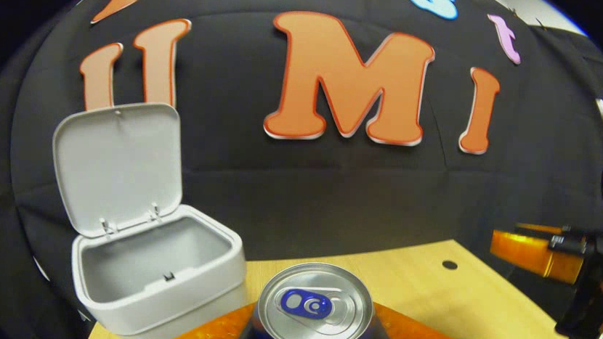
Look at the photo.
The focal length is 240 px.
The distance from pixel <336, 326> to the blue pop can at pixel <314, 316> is 1.2 cm.
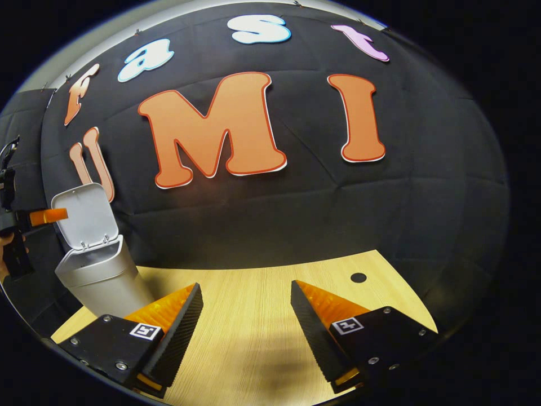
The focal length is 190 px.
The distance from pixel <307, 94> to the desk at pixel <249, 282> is 73.5 cm.
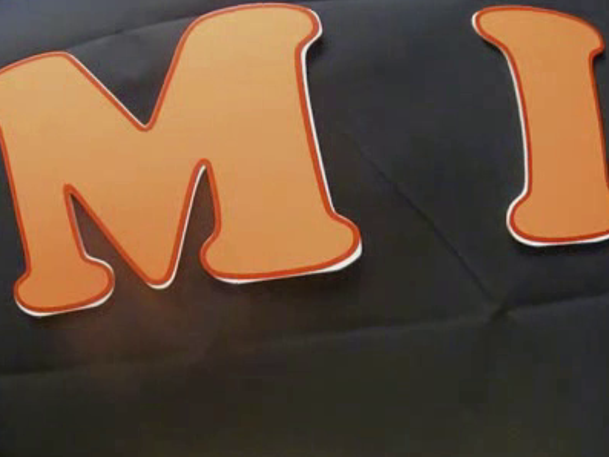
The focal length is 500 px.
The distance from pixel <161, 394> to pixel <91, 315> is 15.0 cm.
